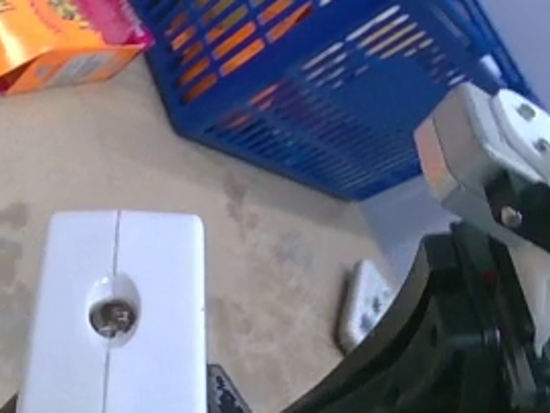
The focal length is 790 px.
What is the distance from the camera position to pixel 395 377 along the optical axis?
0.29 m

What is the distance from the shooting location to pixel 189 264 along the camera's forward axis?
0.09 m

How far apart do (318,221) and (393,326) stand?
45.4 centimetres

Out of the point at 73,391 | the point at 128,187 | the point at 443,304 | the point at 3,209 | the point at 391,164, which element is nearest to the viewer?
the point at 73,391

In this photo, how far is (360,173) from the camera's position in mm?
780

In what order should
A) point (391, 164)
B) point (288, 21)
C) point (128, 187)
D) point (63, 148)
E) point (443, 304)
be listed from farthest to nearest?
point (391, 164) → point (288, 21) → point (128, 187) → point (63, 148) → point (443, 304)

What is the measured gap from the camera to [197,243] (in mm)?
90

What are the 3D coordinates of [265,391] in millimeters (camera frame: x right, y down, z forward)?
(-6, 120, 508)

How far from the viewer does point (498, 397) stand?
0.883 feet

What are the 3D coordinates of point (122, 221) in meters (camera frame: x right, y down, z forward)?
(-0.018, 0.002, 0.091)

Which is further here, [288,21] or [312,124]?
[312,124]

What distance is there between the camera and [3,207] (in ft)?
1.26

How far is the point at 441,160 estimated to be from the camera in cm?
24.2

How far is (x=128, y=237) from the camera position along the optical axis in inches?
3.50

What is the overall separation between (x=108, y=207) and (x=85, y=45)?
0.10 metres

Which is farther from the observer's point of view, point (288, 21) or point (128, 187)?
point (288, 21)

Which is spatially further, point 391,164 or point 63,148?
point 391,164

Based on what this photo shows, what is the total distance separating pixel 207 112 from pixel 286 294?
0.15m

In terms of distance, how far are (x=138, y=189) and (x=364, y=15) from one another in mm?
180

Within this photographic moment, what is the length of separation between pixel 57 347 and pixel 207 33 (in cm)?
52.1

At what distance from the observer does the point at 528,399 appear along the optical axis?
0.25m

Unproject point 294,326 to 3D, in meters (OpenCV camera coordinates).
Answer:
(0.013, 0.090, 0.593)

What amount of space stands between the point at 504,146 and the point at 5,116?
0.29 m
